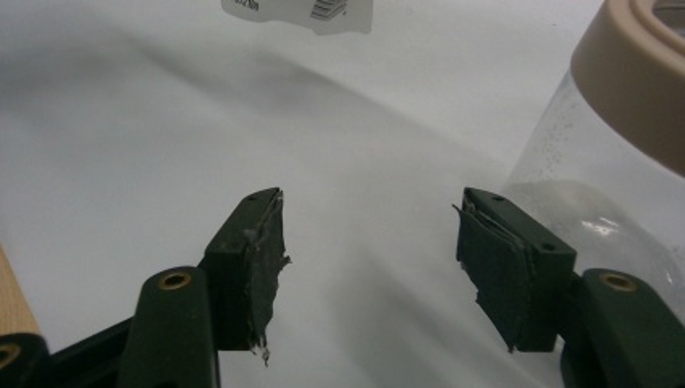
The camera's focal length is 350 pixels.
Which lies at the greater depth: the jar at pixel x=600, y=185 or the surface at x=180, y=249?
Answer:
surface at x=180, y=249
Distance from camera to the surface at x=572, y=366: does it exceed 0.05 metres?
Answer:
yes
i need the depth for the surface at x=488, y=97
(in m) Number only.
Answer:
0.215
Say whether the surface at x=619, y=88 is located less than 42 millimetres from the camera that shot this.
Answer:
no
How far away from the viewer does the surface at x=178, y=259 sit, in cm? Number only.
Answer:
14.1
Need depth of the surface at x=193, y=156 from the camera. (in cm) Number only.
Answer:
17.8
